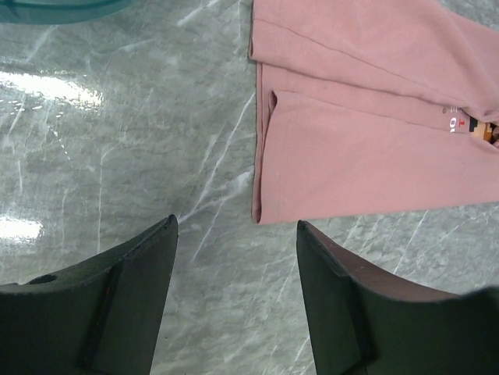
Can you tell how far the pink cloth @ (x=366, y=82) is from the camera?
about 12.2 inches
Identify whether the pink cloth is left or right of the gripper in the image.
right
